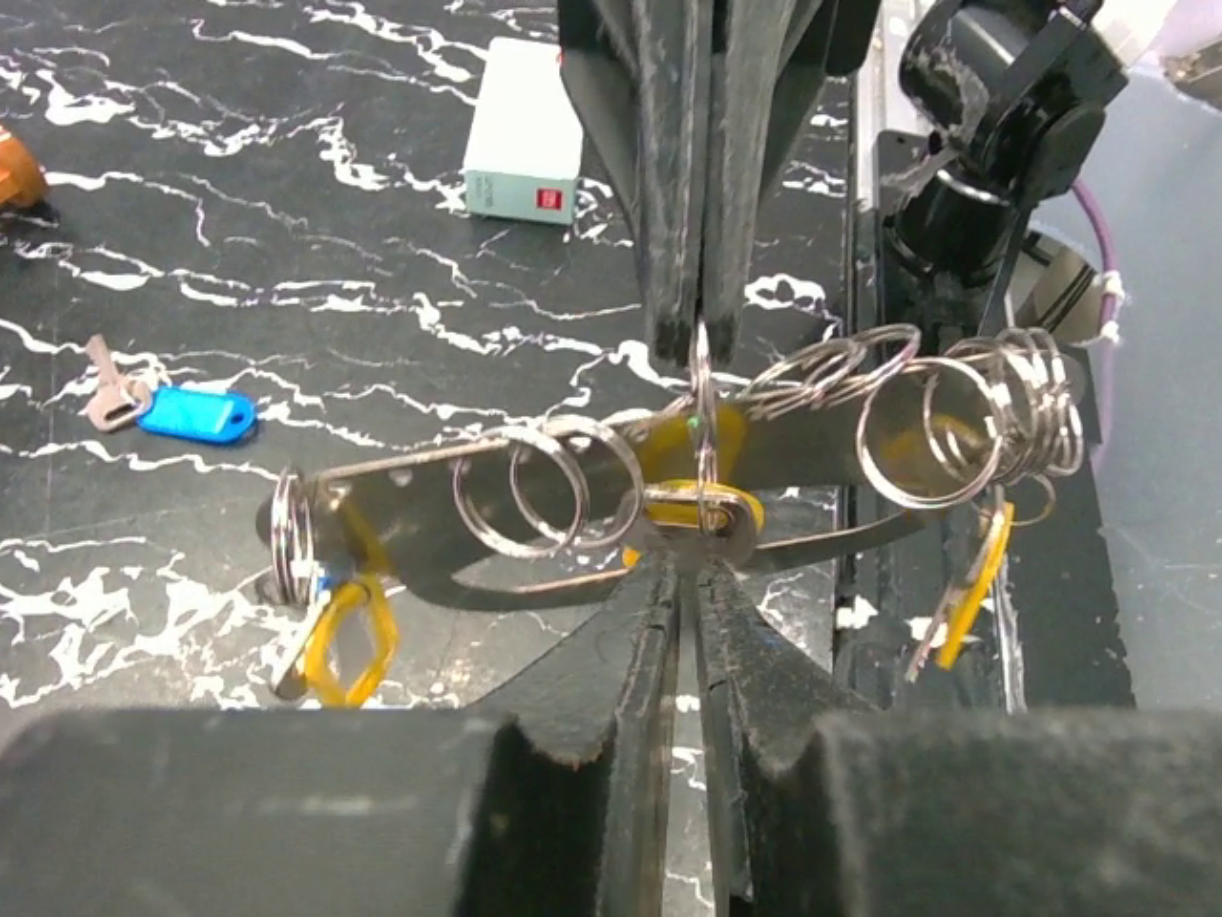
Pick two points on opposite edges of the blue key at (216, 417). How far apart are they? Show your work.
Real size ≈ 4.3 cm
Endpoints: (148, 412), (255, 420)
Size in pixels = √((255 − 148)² + (420 − 412)²) = 107 px
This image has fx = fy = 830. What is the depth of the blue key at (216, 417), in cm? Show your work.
Depth = focal length × real size / size in pixels = 830 × 4.3 / 107 = 33.4 cm
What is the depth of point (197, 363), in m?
0.355
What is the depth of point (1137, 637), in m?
0.352
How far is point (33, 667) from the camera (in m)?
0.279
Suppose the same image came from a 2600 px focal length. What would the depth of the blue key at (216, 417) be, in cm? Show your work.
Depth = focal length × real size / size in pixels = 2600 × 4.3 / 107 = 104.5 cm
